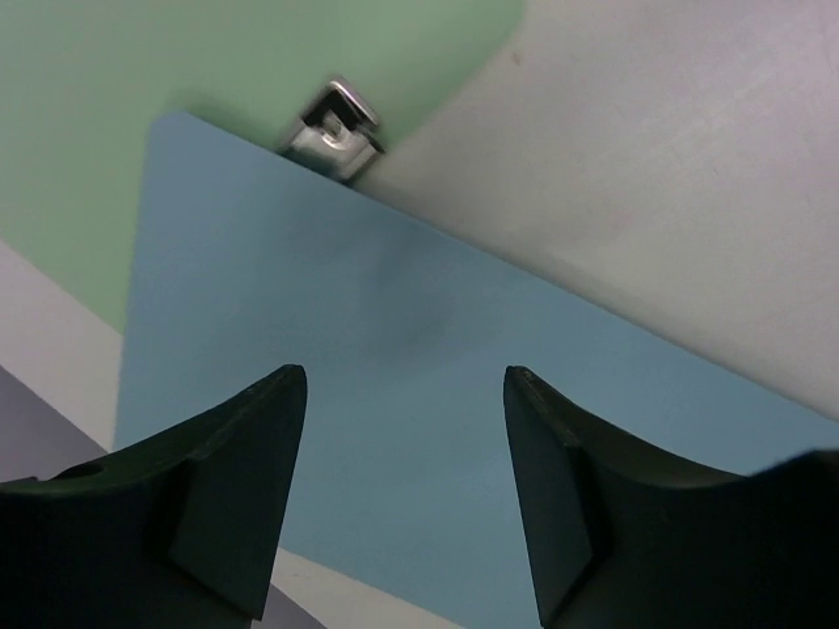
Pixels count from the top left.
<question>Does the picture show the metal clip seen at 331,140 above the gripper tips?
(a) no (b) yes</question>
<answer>b</answer>
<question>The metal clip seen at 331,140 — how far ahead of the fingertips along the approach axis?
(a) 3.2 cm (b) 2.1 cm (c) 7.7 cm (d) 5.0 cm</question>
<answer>c</answer>
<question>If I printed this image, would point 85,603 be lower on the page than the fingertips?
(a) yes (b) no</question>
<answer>a</answer>
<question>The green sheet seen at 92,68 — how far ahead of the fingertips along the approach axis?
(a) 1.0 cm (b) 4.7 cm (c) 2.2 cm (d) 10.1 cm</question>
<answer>d</answer>
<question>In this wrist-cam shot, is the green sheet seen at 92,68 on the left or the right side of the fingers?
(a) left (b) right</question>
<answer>a</answer>
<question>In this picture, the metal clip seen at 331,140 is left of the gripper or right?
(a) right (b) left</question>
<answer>b</answer>
